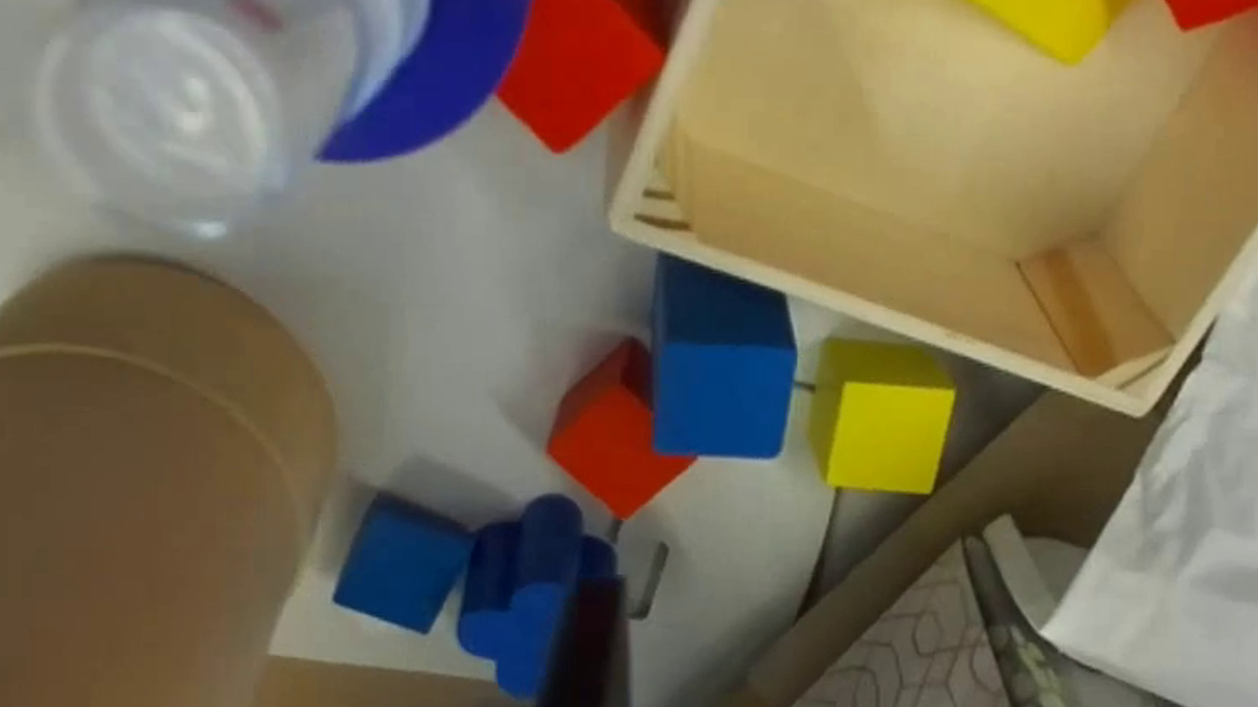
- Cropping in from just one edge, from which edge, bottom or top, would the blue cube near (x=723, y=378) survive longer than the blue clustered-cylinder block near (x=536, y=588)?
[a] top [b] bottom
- b
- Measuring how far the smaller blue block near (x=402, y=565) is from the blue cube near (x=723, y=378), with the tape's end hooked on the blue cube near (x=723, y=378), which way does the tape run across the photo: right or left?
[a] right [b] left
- b
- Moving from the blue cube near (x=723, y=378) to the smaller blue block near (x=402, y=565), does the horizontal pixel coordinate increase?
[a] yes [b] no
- b
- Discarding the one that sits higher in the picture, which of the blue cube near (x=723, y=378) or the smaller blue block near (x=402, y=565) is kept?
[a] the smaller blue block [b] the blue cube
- a
